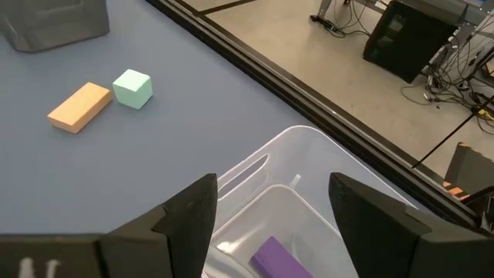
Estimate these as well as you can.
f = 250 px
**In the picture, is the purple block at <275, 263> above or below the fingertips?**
below

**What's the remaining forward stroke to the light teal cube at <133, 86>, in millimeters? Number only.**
187

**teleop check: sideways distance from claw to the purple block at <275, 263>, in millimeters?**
right 12

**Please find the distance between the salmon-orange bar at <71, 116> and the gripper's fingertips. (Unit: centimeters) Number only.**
24

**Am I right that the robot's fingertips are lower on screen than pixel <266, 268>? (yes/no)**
no

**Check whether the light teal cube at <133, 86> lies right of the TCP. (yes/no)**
no

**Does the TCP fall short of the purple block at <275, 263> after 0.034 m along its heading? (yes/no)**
yes

